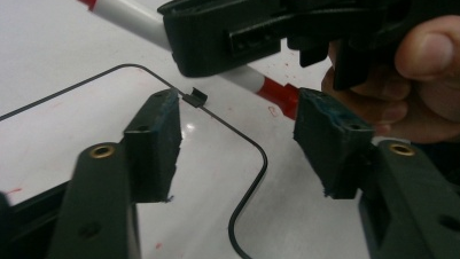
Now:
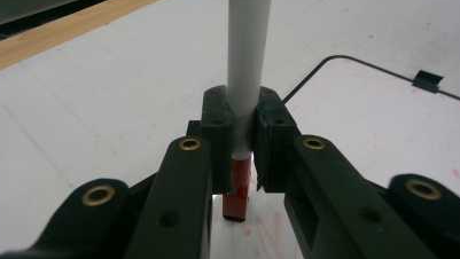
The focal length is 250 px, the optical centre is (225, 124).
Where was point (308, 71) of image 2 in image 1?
[99, 74]
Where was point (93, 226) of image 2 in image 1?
on the gripper
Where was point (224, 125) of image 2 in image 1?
on the gripper
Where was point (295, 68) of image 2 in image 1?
[88, 69]
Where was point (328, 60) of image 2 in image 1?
[123, 66]
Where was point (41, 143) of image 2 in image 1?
out of view
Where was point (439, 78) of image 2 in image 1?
[206, 96]
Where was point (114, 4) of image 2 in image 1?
out of view
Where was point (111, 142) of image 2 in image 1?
out of view
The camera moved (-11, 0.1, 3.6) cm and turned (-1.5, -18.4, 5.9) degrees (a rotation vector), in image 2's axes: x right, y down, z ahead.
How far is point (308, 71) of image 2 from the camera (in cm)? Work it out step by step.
In image 1: (99, 74)
Lens distortion: small
Without the rotation = (99, 74) rotated by (1.5, 18.4, -5.9) degrees = (184, 81)
Shift in x = 184 - 308 = -124 px
Pixels from centre = 184 - 225 = -41 px
Depth = (focal length * move right - pixels from centre * move ahead) / shift = (250 * (-11) - (-41) * 3.6) / (-124) = (-2750 - (-147.6)) / (-124) = -2602.4 / (-124) = 21.0 cm
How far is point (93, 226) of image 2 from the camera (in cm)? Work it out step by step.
In image 1: it moves with the camera, so can't triangulate
Depth ≈ 5.1 cm
